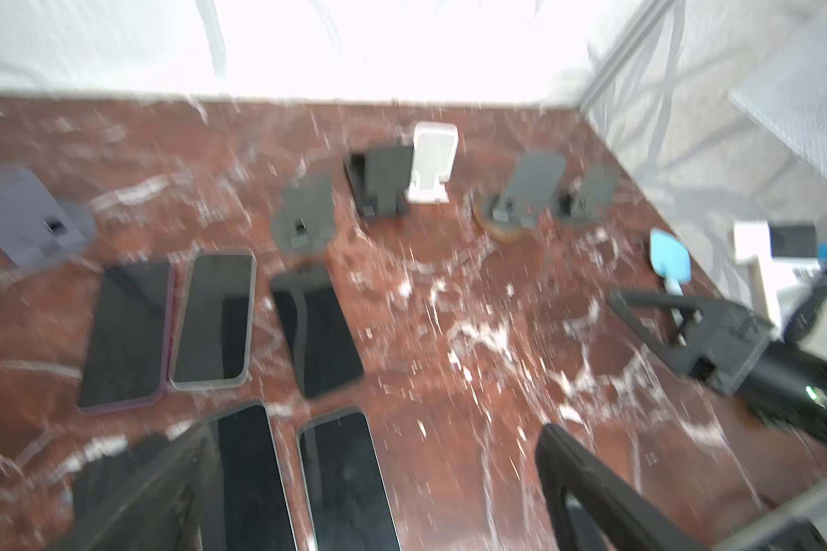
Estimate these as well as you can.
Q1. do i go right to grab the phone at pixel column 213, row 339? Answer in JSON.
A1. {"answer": false}

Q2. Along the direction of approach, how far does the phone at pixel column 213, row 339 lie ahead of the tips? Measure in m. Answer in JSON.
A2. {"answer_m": 0.216}

